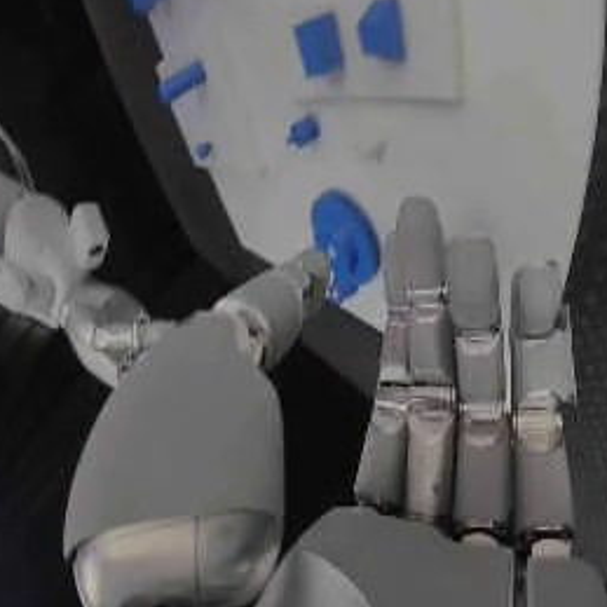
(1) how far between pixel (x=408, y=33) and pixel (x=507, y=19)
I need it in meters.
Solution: 0.038
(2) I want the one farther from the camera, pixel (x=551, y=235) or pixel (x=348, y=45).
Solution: pixel (x=348, y=45)
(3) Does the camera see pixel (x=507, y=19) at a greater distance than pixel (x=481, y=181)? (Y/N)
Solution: N
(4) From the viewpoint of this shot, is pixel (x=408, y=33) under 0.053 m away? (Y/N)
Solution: N
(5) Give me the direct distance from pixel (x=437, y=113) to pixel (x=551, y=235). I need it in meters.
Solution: 0.065
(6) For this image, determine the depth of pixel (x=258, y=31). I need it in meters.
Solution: 0.173
